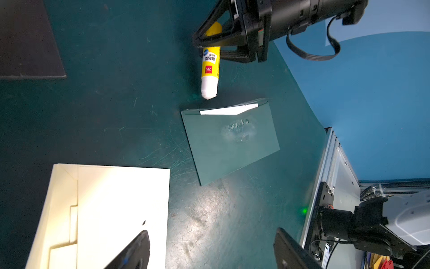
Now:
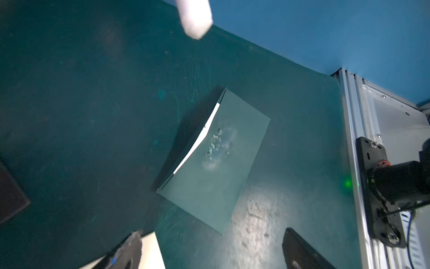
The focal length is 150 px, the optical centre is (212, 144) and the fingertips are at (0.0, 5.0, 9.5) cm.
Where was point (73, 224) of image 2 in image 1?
[99, 123]
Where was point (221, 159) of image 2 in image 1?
[235, 139]
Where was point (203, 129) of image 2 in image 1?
[236, 107]
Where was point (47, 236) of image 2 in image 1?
[71, 119]
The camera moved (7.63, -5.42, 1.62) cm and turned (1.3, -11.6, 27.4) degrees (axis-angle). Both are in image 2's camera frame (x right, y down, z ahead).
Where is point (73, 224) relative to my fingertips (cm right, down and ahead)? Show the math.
In image 1: (99, 123)
Lens distortion: small
Without the rotation = (99, 123) rotated by (-1.3, 11.6, -27.4) degrees = (143, 170)
Parallax in x = 143 - 73 = 70 px
Pixels from centre = 143 - 212 = -69 px
Depth = (focal length * move right - pixels from centre * move ahead) / parallax = (150 * 7.63 - (-69) * 1.62) / 70 = (1144.5 - (-111.78)) / 70 = 1256.28 / 70 = 17.9 cm
Right of the camera: about -16.7 cm
Down from the camera: about 8.9 cm
From the fingertips = (right, down, depth) - fingertips = (-16.7, 8.9, 17.9) - (0.0, 5.0, 9.5) = (-16.7, 3.9, 8.4) cm
Would the fingertips close on that exact spot? no
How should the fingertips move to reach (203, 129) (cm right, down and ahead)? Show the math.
In image 1: (236, 107)
Lens distortion: small
Without the rotation = (236, 107) rotated by (-1.3, 11.6, -27.4) degrees = (247, 95)
Parallax in x = 247 - 203 = 44 px
Pixels from centre = 247 - 212 = 35 px
Depth = (focal length * move right - pixels from centre * move ahead) / parallax = (150 * 7.63 - 35 * 1.62) / 44 = (1144.5 - 56.7) / 44 = 1087.8 / 44 = 24.7 cm
Right of the camera: about -1.5 cm
Down from the camera: about -2.3 cm
From the fingertips = (right, down, depth) - fingertips = (-1.5, -2.3, 24.7) - (0.0, 5.0, 9.5) = (-1.5, -7.3, 15.2) cm
Would the fingertips close on that exact spot? no
